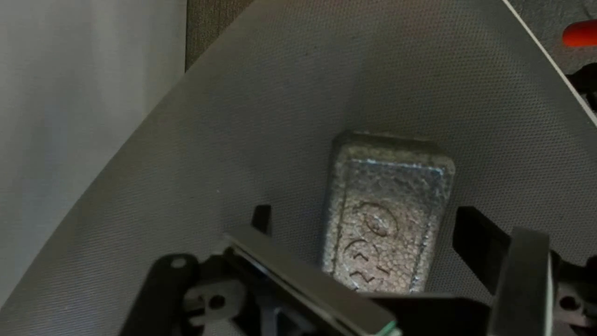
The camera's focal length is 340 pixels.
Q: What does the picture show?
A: A small greyish block with raised markings lies on a dark, finely textured surface, with black gripper jaws at the bottom of the view.
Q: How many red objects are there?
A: There is one red object, partly in view at the top right.
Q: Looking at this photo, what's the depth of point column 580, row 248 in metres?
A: In this image, the depth of point column 580, row 248 is roughly 0.173 m.
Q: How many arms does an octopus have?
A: Eight arms
